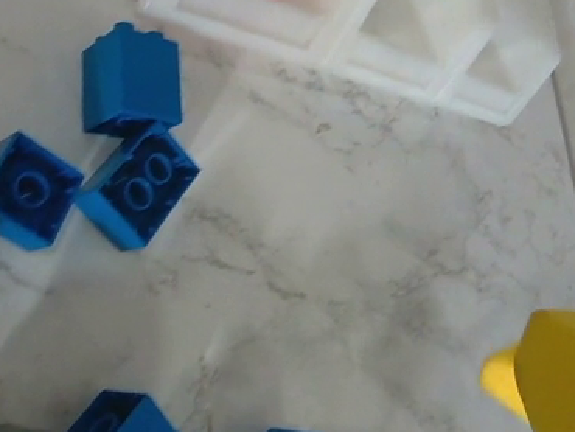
What is the fingertip distance to the blue brick at (25, 188)?
A) 28.3 cm B) 14.4 cm C) 108.8 cm D) 55.5 cm
B
